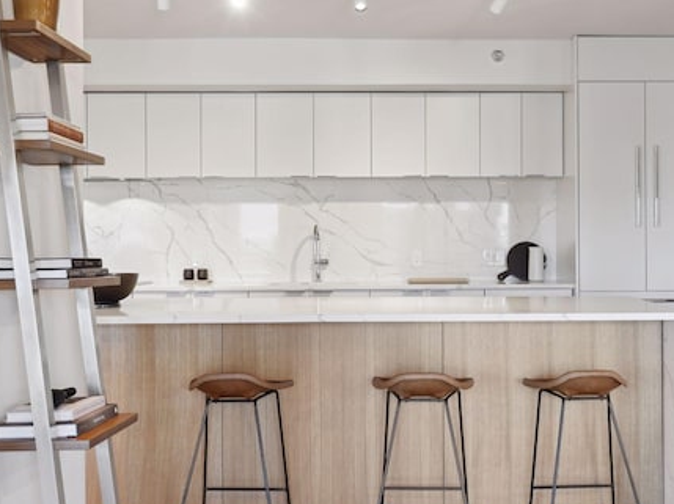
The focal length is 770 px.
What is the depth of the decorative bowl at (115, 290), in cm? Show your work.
Opposite edges: (93, 301), (138, 275)
Real span: about 23.2 cm
Span in the image = sqrt((138 - 93)^2 + (301 - 275)^2) = 52 px
Distance from the camera = focal length * real span / span in the image = 770 * 23.2 / 52 = 343.5 cm
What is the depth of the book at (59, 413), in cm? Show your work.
Opposite edges: (4, 418), (104, 404)
Real span: about 27.1 cm
Span in the image = sqrt((104 - 4)^2 + (418 - 404)^2) = 101 px
Distance from the camera = focal length * real span / span in the image = 770 * 27.1 / 101 = 206.6 cm
